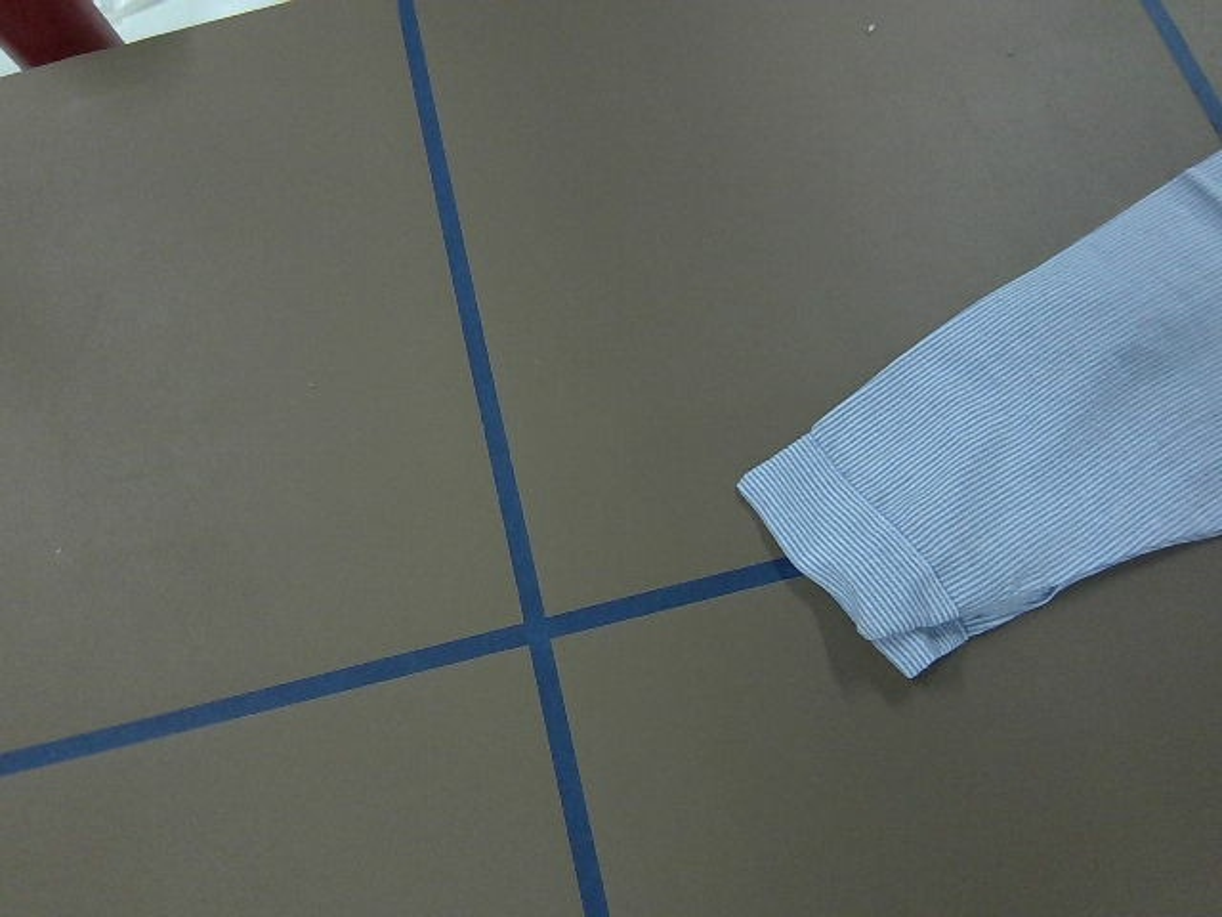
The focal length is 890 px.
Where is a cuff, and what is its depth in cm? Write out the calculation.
Location: (837, 539)
Opposite edges: (768, 460), (943, 655)
Span in the image = √((943 - 768)² + (655 - 460)²) = 262 px
True span ≈ 11.3 cm
Distance = focal length × true span / span in the image = 890 × 11.3 / 262 = 38.4 cm
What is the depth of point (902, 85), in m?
0.48
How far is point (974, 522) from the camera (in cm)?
39.4
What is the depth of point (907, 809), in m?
0.36
